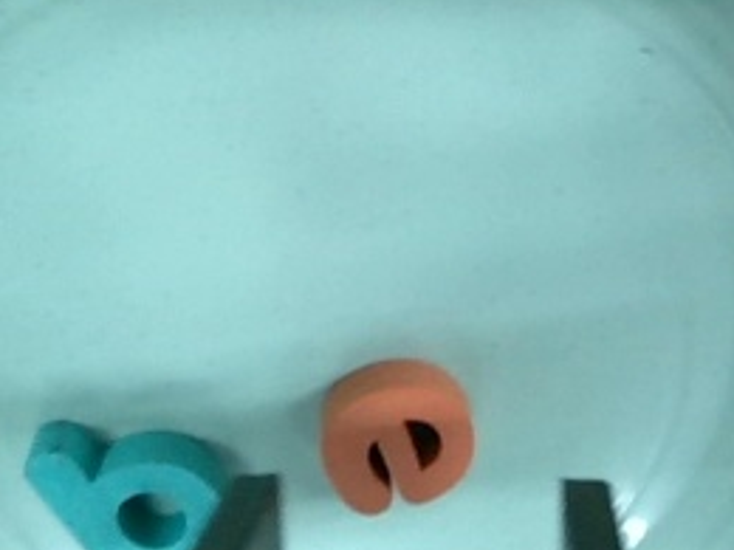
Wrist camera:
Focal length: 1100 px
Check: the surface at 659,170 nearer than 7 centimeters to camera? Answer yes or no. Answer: no
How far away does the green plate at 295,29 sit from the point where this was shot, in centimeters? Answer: Looks like 15.6 centimeters.
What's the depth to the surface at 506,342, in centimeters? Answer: Around 18.4 centimeters.
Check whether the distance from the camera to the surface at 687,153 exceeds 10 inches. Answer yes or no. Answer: no
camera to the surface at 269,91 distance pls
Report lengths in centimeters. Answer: I'd say 16.1 centimeters.
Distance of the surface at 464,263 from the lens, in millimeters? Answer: Somewhere near 177 millimeters.
